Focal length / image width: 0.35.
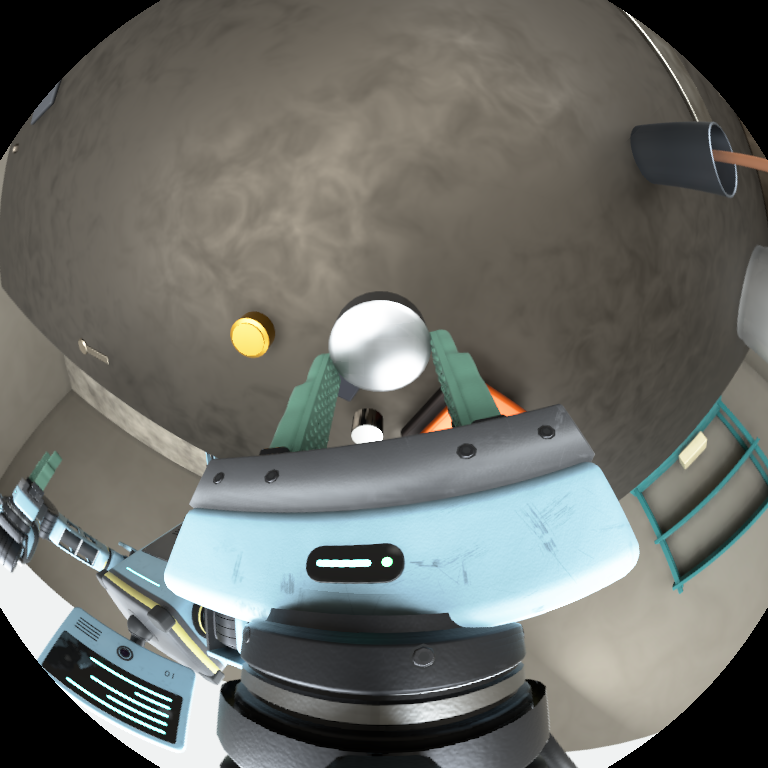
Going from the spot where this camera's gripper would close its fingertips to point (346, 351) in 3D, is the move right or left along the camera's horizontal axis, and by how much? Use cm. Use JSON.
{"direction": "left", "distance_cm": 2.0}

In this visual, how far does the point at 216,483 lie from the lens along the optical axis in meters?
0.066

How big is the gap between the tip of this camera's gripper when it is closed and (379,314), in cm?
2.9

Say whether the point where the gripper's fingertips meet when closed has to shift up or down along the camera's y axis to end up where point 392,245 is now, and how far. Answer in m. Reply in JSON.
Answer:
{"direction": "up", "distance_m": 0.125}

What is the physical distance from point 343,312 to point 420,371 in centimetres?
5.4

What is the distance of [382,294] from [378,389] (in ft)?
0.179

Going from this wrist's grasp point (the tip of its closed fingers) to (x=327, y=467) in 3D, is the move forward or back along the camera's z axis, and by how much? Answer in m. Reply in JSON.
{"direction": "back", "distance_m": 0.088}

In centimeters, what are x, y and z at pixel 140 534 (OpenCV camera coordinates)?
(-180.2, 111.3, 116.1)

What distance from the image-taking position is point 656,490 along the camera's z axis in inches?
39.65

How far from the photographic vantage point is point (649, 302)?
25.7 cm

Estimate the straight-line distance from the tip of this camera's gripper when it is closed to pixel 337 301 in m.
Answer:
0.159

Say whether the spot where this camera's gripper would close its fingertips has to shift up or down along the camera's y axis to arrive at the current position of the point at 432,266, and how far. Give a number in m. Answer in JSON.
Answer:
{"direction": "up", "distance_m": 0.108}

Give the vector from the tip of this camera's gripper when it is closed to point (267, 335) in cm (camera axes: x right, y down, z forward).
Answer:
(-13.1, -3.9, 12.8)

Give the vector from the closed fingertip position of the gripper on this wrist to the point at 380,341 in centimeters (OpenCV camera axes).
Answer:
(-0.1, -0.7, -1.3)

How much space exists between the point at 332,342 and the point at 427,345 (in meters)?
0.051

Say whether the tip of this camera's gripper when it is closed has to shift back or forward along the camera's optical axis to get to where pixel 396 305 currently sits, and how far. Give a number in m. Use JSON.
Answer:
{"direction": "back", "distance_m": 0.023}

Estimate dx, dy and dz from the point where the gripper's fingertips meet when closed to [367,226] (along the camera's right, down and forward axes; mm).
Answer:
(-16, -142, 84)

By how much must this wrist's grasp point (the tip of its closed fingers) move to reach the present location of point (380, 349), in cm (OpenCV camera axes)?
(-0.1, -0.3, -1.0)

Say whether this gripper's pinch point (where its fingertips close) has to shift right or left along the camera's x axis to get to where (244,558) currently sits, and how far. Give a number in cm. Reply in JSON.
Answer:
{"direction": "left", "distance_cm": 3.0}

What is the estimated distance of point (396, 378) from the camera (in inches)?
5.98
